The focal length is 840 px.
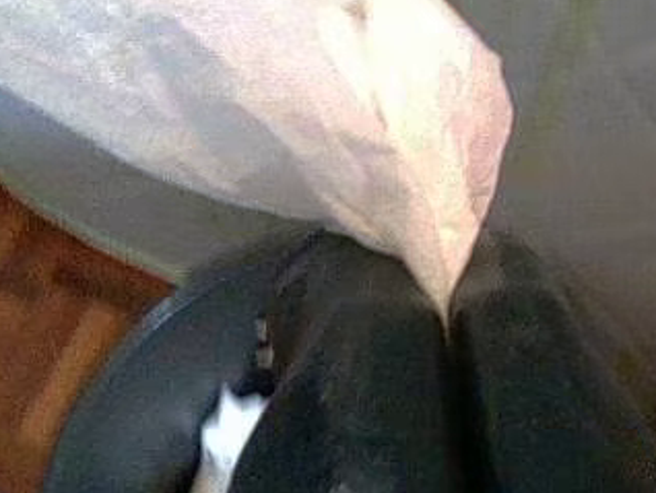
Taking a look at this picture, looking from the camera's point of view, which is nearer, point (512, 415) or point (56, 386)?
point (512, 415)

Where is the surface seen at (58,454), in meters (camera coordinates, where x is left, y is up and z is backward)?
(0.127, -0.099, -0.414)

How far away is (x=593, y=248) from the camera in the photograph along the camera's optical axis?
41.9cm

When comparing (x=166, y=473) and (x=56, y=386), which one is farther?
(x=56, y=386)

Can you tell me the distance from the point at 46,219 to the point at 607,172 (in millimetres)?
605

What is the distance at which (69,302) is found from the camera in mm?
782

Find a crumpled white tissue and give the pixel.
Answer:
[203, 62]

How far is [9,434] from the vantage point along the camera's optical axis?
2.408ft

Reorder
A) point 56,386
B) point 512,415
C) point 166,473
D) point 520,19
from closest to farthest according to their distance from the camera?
point 512,415, point 520,19, point 166,473, point 56,386

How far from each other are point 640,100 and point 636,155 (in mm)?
37

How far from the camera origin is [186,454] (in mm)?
547

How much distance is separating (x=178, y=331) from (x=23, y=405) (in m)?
0.334

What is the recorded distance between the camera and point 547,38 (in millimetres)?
296

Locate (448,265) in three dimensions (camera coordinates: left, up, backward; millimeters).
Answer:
(-11, -2, -77)

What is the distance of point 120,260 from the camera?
791 millimetres

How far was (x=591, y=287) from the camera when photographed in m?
0.457

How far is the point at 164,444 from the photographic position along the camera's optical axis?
1.703 ft

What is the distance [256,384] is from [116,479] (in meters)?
0.117
